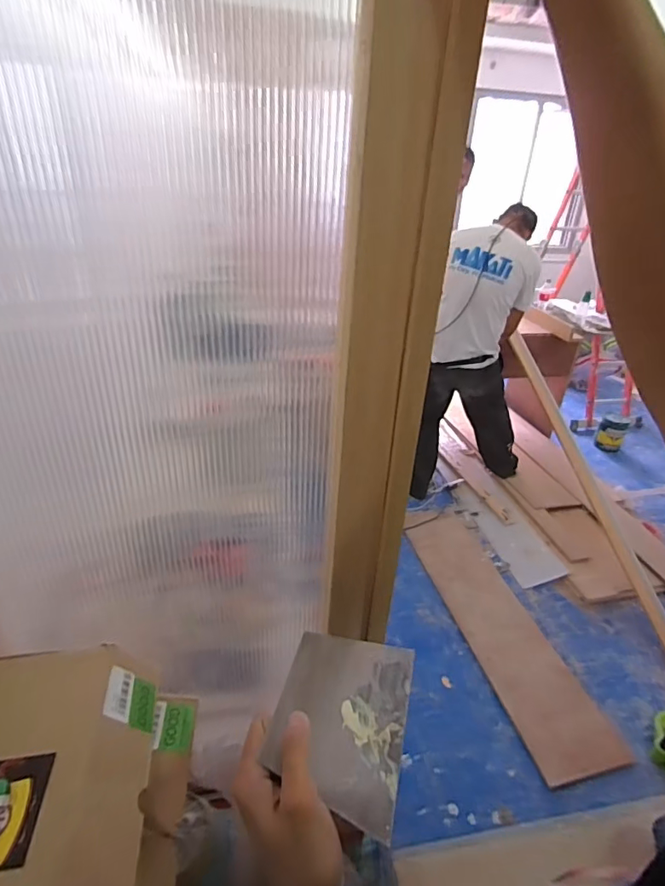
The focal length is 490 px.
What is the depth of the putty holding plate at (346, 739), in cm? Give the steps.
Edges: (405, 648), (371, 838)
Real span ≈ 15.4 cm
Apparent span = sqrt((405 - 371)^2 + (838 - 648)^2) = 193 px
Depth = focal length * real span / apparent span = 490 * 15.4 / 193 = 39.1 cm
